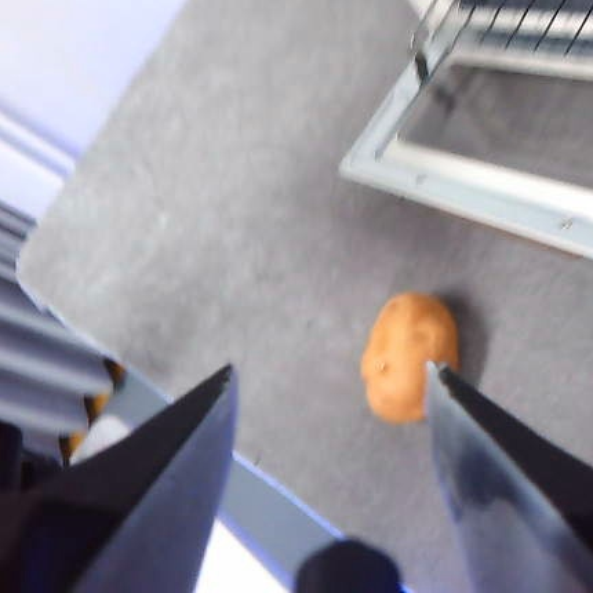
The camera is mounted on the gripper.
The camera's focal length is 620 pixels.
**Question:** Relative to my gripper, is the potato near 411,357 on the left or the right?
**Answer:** right

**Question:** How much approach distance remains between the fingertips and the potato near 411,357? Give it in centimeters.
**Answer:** 23.9 centimeters

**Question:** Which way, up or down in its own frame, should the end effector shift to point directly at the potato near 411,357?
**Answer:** down

